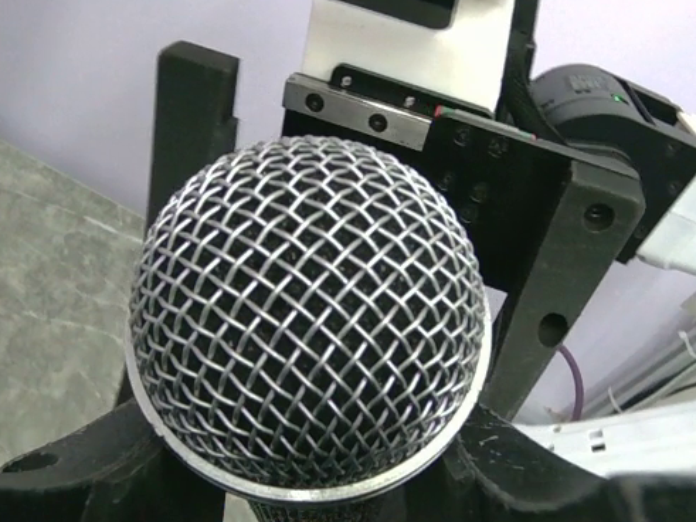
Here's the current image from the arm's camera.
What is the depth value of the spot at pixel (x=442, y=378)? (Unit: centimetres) about 8.6cm
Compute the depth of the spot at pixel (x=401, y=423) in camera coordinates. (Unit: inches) about 3.2in
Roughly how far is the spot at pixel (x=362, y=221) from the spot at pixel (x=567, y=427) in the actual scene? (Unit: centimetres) about 36.5cm
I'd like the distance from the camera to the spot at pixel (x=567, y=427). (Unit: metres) about 0.398m
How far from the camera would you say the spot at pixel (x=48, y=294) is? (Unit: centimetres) about 49.6cm
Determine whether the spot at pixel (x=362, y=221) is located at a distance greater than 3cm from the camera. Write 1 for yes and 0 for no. 1
